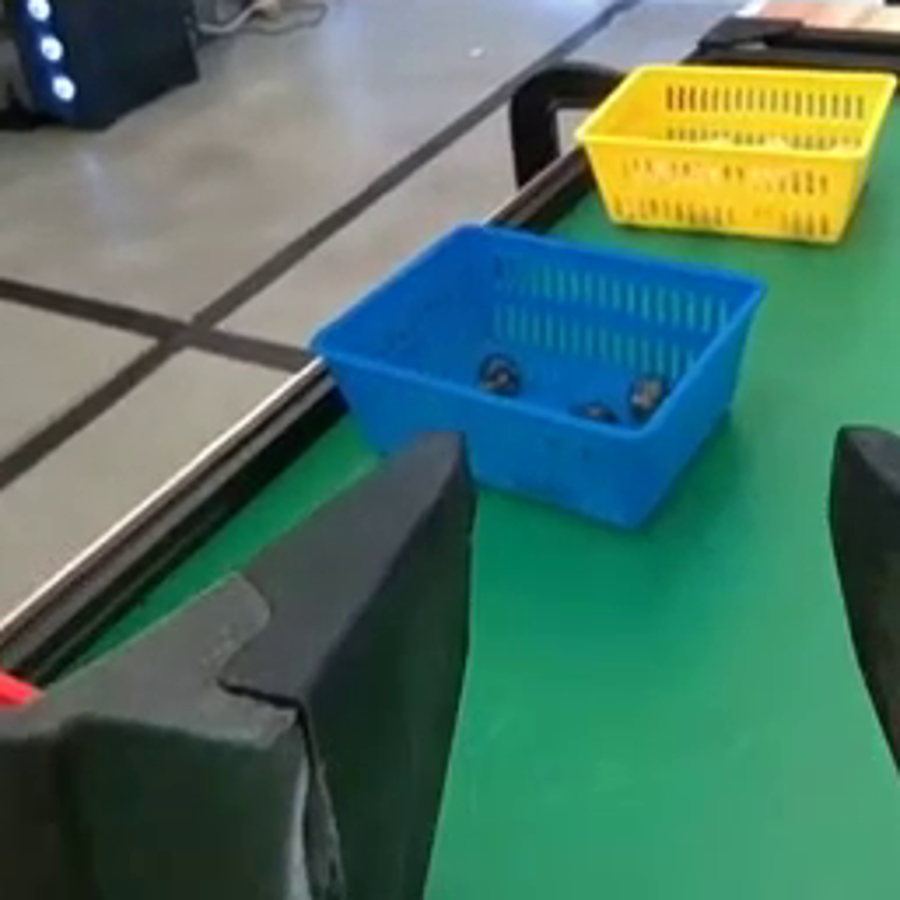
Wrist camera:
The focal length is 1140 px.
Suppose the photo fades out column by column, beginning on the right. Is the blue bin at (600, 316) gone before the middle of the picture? yes
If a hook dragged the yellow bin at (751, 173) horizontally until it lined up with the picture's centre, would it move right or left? left
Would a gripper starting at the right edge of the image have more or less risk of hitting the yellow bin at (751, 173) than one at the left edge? more
